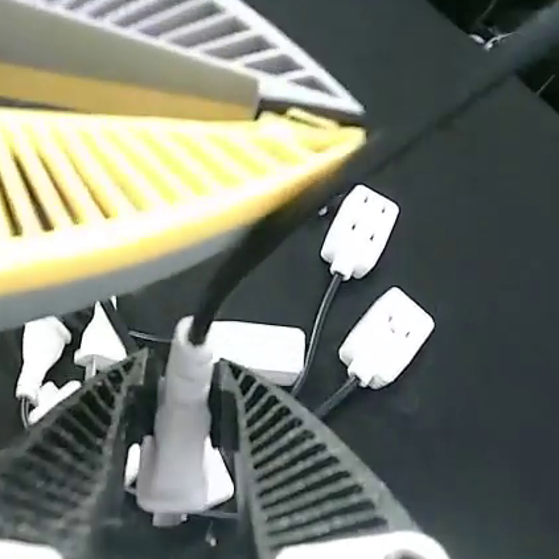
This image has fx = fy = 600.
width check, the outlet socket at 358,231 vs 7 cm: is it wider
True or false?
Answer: false
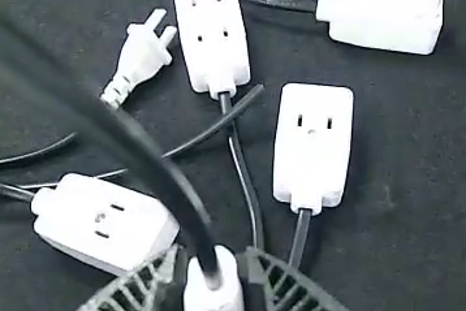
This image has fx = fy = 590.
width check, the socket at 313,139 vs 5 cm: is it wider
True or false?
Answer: false
